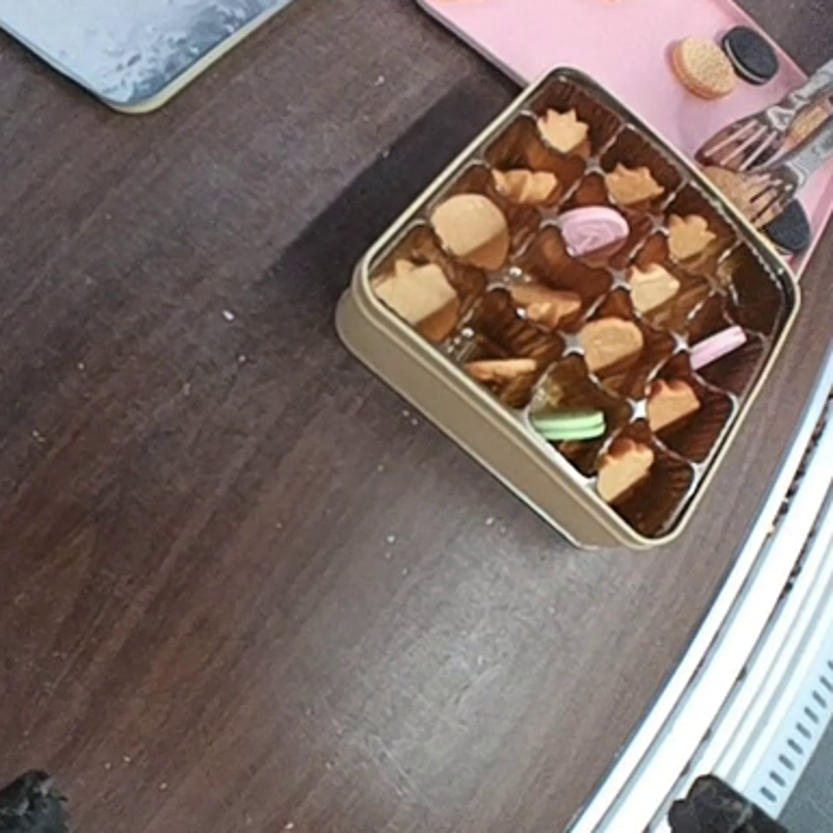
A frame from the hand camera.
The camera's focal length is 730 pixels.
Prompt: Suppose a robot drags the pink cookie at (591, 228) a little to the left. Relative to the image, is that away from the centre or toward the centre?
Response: toward the centre

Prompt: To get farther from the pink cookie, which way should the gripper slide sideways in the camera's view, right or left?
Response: left

